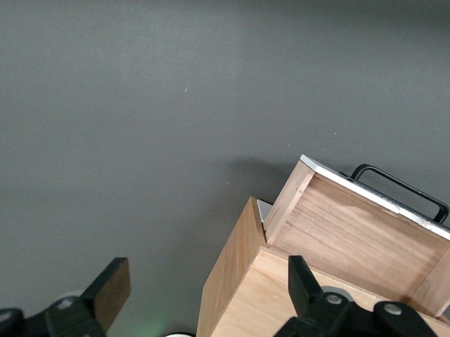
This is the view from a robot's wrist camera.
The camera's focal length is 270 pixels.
Q1. does the handle seen at (x=430, y=199) fall within 280 mm of gripper tips
A1. No

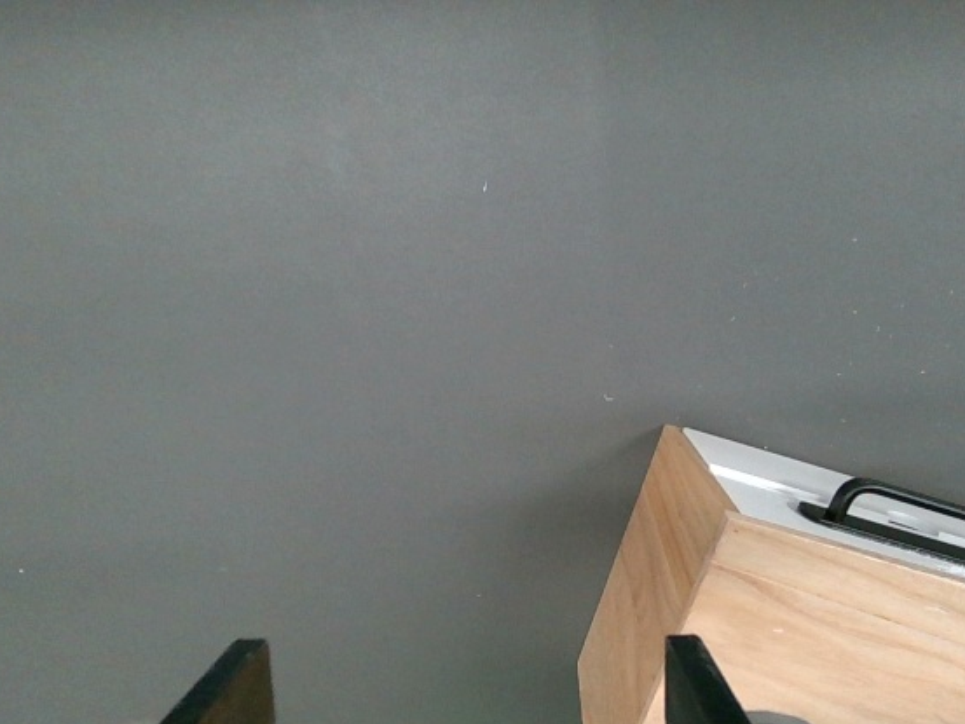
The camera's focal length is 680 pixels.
Q2. does the black bar handle seen at (x=854, y=487) fall within 600 mm of gripper tips
A2. Yes

